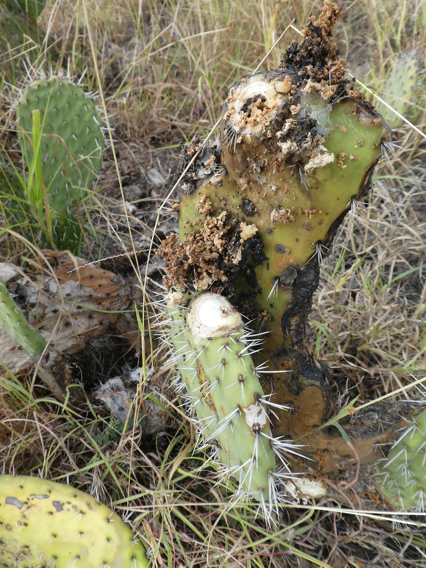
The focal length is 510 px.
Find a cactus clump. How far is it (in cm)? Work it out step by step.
Position in the image: (226, 391)
Opposite edges: (190, 294), (269, 515)
Size in the image = sqrt((269 - 190)^2 + (515 - 294)^2) = 235 px
Actual size ≈ 18.6 cm
Distance from the camera = focal length * actual size / size in the image = 510 * 18.6 / 235 = 40.4 cm
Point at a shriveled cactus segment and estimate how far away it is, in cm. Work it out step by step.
Position in the image: (286, 174)
Opposite edges: (253, 301), (314, 88)
Size in the image = sqrt((314 - 253)^2 + (301 - 88)^2) = 222 px
Actual size ≈ 16.9 cm
Distance from the camera = focal length * actual size / size in the image = 510 * 16.9 / 222 = 38.8 cm
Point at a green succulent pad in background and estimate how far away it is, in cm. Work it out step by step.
Position in the image: (62, 138)
Opposite edges: (50, 76), (74, 205)
Size in the image = sqrt((74 - 50)^2 + (205 - 76)^2) = 131 px
Actual size ≈ 18.5 cm
Distance from the camera = focal length * actual size / size in the image = 510 * 18.5 / 131 = 72.0 cm
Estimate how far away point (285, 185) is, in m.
0.396
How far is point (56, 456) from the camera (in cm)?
60.2
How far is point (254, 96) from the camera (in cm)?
38.5
